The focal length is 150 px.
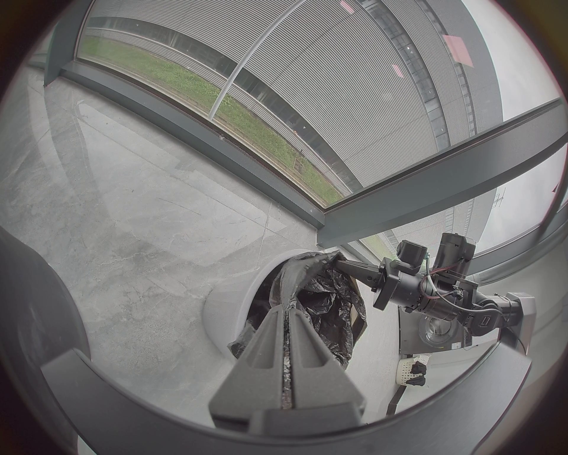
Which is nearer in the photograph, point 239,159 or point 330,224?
point 239,159

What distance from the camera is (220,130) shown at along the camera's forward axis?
40.3 cm

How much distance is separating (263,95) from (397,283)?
516 millimetres

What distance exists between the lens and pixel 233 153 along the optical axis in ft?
1.42

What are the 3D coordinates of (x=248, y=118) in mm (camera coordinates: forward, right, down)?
(391, -105, -325)

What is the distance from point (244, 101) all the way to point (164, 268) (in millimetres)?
475

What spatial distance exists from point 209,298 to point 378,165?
0.62 meters

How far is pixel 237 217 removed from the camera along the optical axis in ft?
1.44

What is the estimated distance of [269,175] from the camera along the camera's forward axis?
1.681 ft

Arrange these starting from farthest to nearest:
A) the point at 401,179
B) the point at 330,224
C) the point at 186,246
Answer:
the point at 330,224 > the point at 401,179 > the point at 186,246

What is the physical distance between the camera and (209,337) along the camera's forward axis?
0.28 metres

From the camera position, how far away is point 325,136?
406mm

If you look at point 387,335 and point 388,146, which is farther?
point 387,335

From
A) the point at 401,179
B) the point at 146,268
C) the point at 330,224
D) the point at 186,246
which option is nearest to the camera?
the point at 146,268

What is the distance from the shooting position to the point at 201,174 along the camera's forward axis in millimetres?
391

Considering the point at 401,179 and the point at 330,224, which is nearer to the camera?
the point at 401,179

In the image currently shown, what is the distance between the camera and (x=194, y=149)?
39.0 cm

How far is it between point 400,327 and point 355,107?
2068mm

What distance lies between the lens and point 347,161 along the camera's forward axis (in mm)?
462

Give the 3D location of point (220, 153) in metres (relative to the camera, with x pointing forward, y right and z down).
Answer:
(0.402, -0.186, -0.217)

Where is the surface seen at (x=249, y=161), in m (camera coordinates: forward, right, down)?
(0.467, -0.112, -0.216)

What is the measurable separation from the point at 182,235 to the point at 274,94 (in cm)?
42.6

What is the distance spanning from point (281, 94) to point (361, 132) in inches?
9.85
